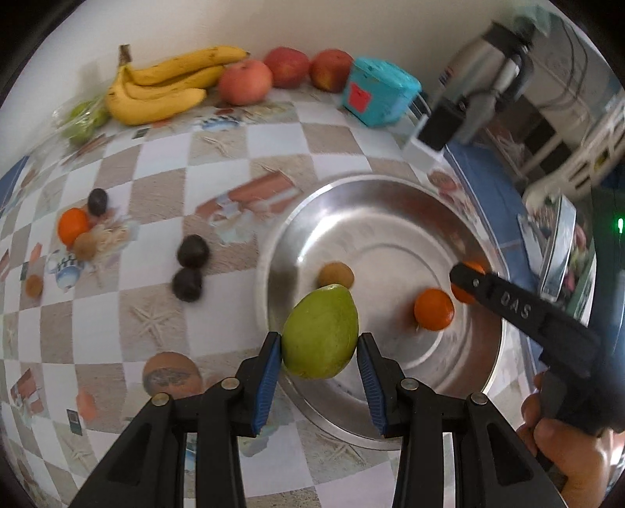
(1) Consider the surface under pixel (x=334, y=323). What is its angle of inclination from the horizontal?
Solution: 10°
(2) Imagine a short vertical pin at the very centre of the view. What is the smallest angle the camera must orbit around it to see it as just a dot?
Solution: 26°
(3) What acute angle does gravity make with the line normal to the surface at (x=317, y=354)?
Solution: 16°
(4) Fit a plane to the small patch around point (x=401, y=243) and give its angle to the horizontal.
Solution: 5°
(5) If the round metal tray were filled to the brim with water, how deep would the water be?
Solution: 3 cm
